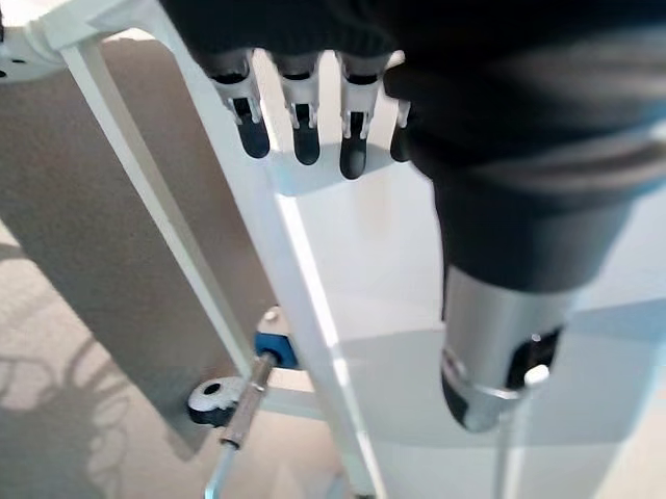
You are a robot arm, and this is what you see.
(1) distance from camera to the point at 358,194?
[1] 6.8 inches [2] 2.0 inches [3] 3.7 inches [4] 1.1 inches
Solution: [1] 6.8 inches
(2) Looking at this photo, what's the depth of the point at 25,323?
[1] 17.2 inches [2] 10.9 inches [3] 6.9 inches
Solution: [1] 17.2 inches
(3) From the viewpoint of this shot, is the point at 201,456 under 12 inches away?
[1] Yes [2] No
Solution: [2] No
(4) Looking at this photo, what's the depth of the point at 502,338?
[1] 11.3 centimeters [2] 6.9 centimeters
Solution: [2] 6.9 centimeters
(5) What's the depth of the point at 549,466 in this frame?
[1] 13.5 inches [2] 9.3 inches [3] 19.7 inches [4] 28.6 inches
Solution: [2] 9.3 inches
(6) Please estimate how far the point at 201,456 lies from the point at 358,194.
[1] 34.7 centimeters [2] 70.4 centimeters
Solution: [2] 70.4 centimeters
